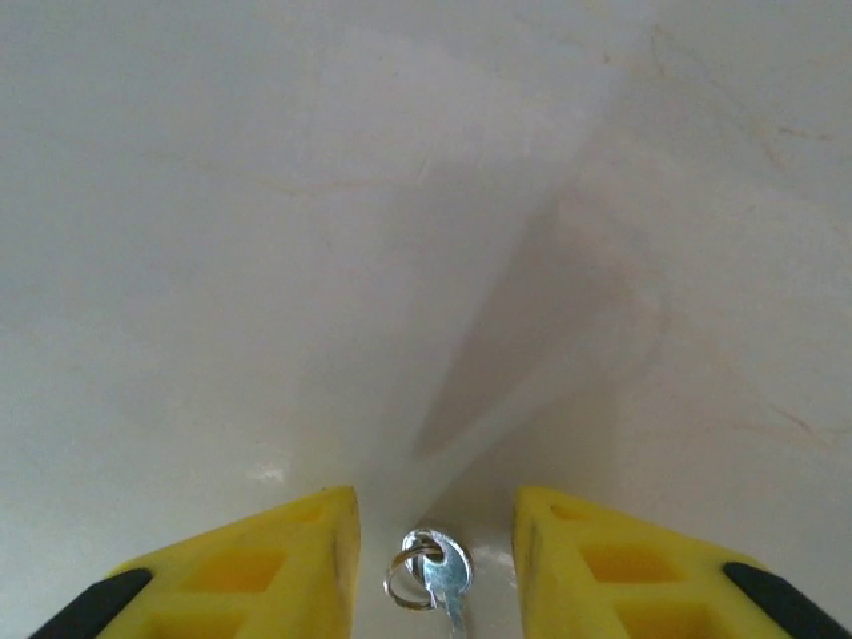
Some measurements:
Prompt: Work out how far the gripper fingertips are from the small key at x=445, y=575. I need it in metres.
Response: It measures 0.012 m.

